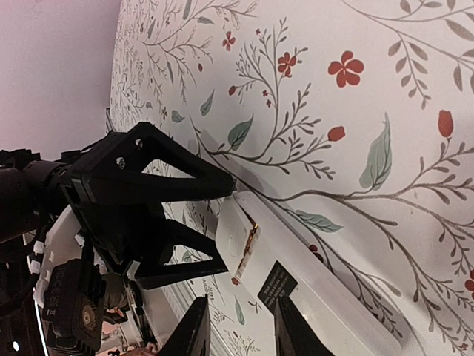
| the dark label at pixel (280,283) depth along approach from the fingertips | 2.8cm |
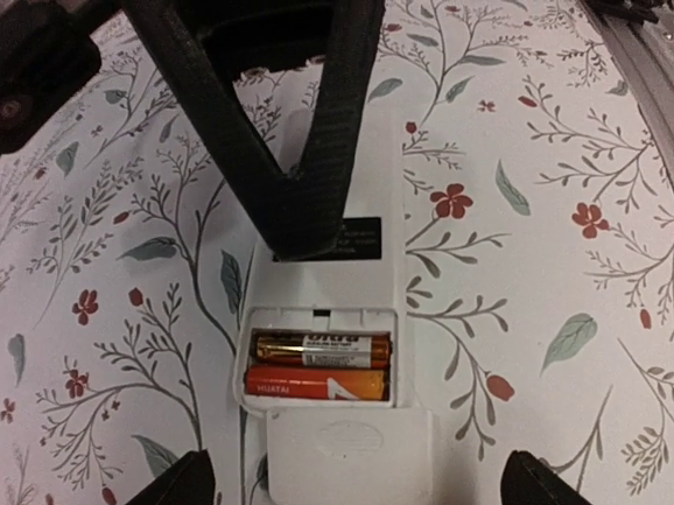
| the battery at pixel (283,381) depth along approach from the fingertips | 3.1cm |
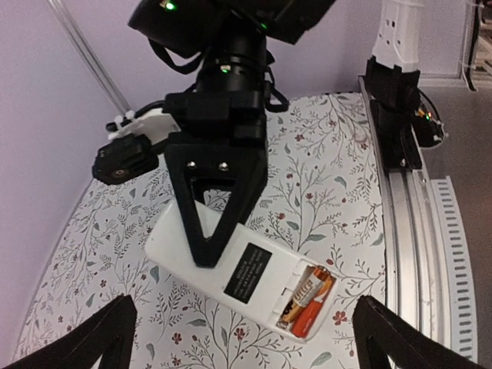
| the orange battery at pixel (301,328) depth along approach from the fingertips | 3.2cm |
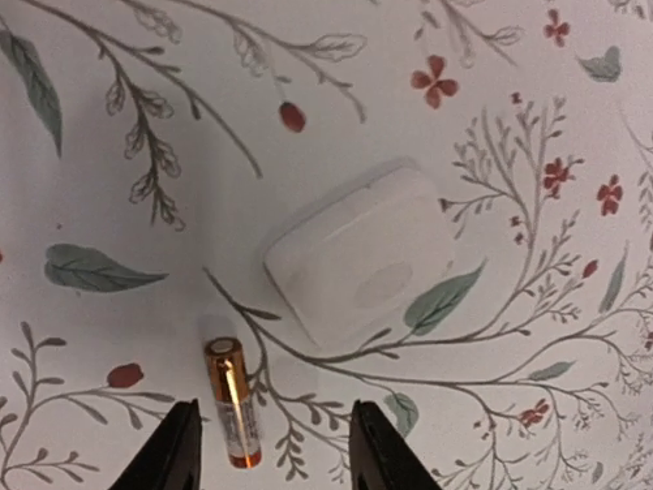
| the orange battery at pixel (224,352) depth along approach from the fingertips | 2.2cm |
